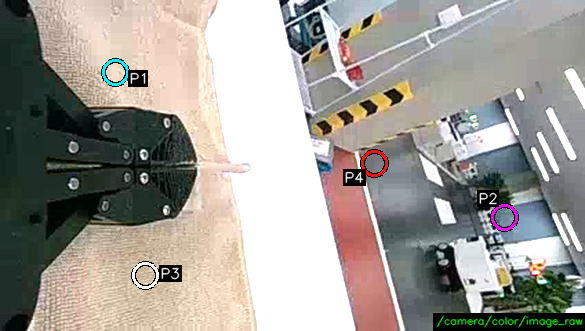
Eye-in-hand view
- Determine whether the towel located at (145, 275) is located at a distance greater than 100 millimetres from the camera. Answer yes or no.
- yes
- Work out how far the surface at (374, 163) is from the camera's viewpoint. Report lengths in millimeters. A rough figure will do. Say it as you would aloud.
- three thousand six hundred forty-one millimetres
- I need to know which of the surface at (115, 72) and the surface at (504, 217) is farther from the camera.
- the surface at (504, 217)
